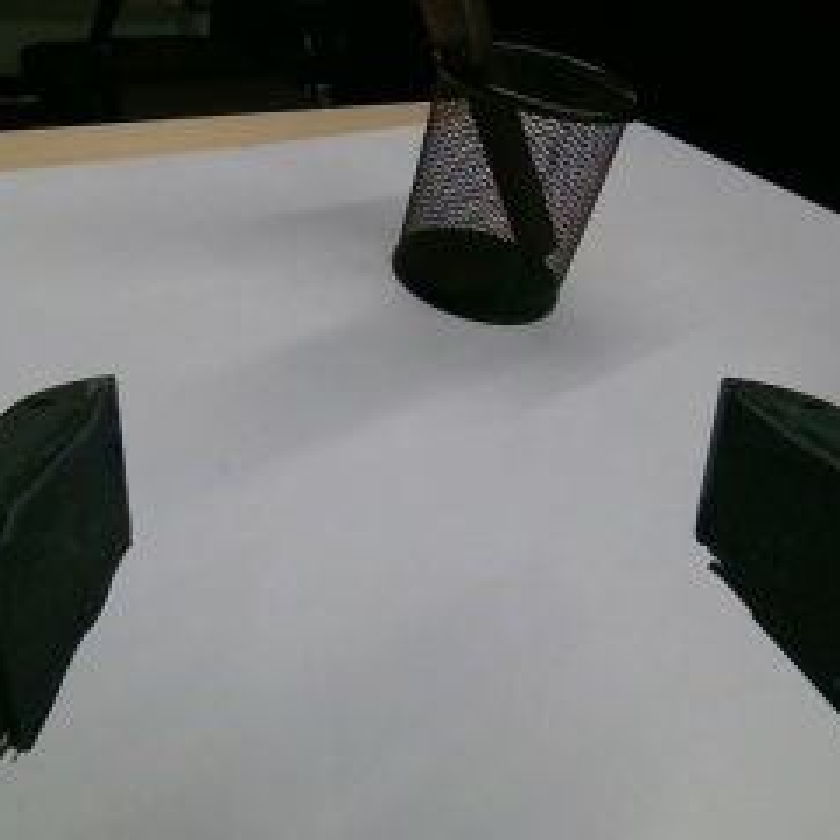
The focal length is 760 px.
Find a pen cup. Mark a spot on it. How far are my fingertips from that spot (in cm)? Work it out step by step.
Where the fingertips would meet: at (435, 434), depth: about 11.2 cm
Pen cup: at (523, 131), depth: about 29.1 cm
Forward = object depth - fingertip depth = 29.1 - 11.2 = 17.9 cm
Right of the fingertips: about 5.0 cm
Down from the fingertips: about -11.3 cm
Straight-line distance = sqrt(forward^2 + right^2 + down^2) = sqrt(17.9^2 + 5.0^2 + (-11.3)^2) = 21.8 cm
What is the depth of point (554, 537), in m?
0.249
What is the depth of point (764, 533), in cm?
9.1
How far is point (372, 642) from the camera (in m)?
0.204
